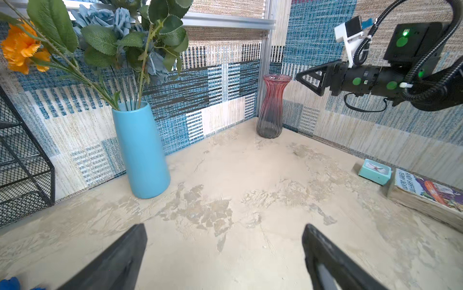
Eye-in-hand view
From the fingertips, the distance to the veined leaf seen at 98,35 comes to thirty-three centimetres.
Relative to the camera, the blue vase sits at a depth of thirty-five centimetres.
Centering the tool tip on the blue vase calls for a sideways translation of seventeen centimetres to the left.
